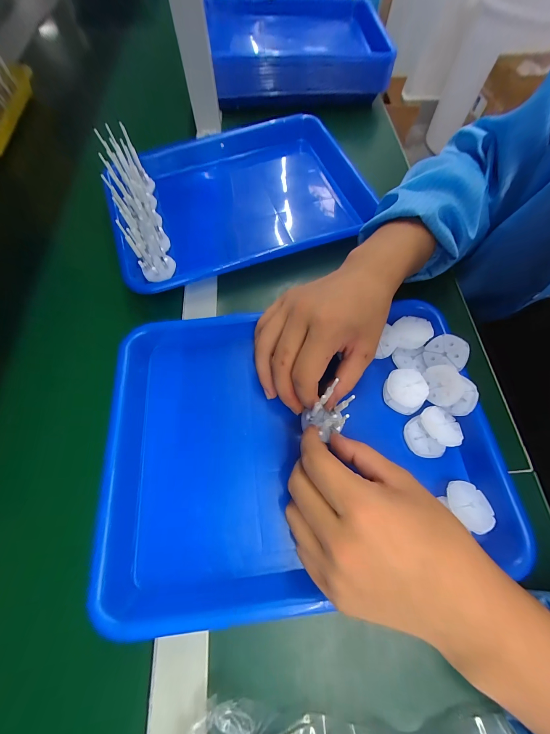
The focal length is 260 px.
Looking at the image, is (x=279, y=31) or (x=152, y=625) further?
(x=279, y=31)

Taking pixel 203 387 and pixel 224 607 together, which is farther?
pixel 203 387

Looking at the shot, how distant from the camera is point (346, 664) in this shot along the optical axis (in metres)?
0.199

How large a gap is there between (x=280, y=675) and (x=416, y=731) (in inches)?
3.77

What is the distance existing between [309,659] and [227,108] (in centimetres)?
74.2

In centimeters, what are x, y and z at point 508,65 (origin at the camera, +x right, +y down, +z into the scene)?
(97.8, -126.6, 108.7)

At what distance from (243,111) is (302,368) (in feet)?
1.774

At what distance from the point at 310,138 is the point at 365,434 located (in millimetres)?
456

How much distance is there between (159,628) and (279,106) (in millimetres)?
721

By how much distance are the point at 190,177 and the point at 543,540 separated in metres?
0.579

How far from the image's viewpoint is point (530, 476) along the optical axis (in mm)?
239

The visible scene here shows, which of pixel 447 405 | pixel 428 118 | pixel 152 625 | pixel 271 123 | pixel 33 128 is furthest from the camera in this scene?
pixel 428 118

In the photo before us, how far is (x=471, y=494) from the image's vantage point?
0.221 meters

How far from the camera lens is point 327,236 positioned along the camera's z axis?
31.7cm

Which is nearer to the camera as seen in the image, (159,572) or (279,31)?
(159,572)

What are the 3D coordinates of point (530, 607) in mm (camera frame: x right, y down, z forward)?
(139, 131, 141)

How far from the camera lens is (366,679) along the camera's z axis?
0.635 feet

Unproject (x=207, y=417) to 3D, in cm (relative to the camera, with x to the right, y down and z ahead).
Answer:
(-7.3, 5.4, 27.7)

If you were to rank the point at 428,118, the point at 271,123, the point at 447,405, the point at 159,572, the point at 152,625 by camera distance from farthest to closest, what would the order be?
1. the point at 428,118
2. the point at 271,123
3. the point at 447,405
4. the point at 159,572
5. the point at 152,625

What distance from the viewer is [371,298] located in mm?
219

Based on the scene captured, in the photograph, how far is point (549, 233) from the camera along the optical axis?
22.0 centimetres

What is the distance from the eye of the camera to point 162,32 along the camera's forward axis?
71.7cm

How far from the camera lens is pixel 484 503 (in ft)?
0.718
